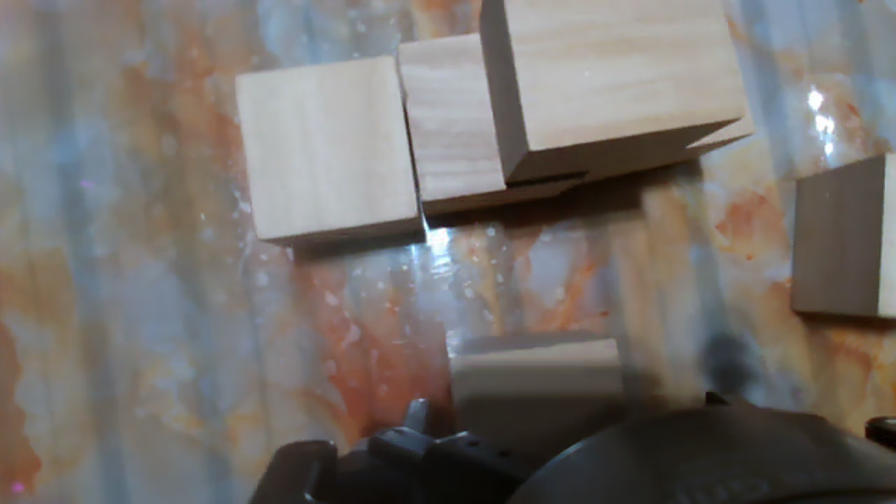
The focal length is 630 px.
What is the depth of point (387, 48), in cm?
28.8
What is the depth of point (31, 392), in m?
0.274
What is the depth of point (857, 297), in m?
0.245
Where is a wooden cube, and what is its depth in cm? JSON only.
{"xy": [618, 84], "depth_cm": 17.4}
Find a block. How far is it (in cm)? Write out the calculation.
Location: (322, 112)
Opposite edges: (316, 66), (340, 236)
Span in pixels = √((340 − 316)² + (236 − 66)²) = 172 px
Actual span ≈ 6.2 cm
Distance from the camera = focal length × actual span / span in pixels = 630 × 6.2 / 172 = 22.7 cm
